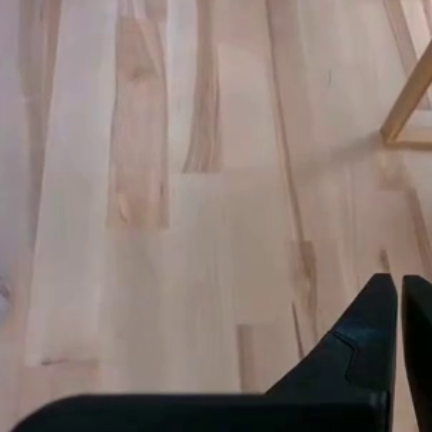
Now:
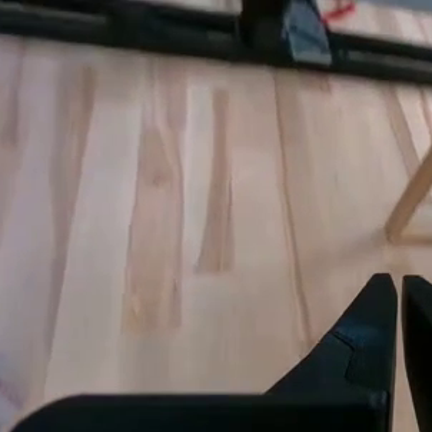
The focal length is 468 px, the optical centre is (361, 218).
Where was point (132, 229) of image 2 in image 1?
[113, 125]
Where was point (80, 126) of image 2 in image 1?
[50, 12]
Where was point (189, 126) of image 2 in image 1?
[170, 17]
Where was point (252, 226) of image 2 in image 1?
[241, 125]
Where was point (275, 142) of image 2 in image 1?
[264, 37]
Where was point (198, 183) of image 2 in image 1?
[182, 79]
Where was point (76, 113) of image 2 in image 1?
out of view
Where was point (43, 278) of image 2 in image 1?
[21, 173]
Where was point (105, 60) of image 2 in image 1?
out of view
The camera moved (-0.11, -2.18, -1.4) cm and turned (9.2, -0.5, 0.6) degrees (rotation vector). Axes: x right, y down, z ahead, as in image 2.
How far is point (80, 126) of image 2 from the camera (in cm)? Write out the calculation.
In image 1: (50, 12)
Lens distortion: too large to triangulate
Depth by eye ≈ 44.0 cm
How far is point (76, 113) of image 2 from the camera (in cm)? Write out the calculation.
In image 1: out of view, so can't triangulate
Depth by eye ≈ 44.7 cm
